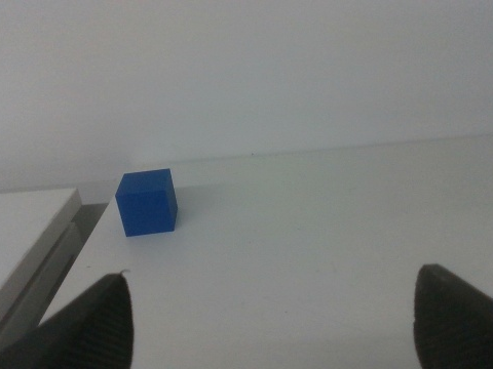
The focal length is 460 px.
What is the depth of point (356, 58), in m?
0.582
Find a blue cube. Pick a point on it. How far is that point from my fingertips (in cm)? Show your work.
Where the fingertips would meet: pixel (272, 305), depth: about 11.9 cm
Blue cube: pixel (147, 204), depth: about 46.9 cm
Forward = object depth - fingertip depth = 46.9 - 11.9 = 35.0 cm
Right of the fingertips: about -11.5 cm
Down from the fingertips: about -1.1 cm
Total distance = sqrt(forward^2 + right^2 + down^2) = sqrt(35.0^2 + (-11.5)^2 + (-1.1)^2) = 36.9 cm
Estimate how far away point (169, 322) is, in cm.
37.2
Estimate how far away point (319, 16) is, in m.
0.558
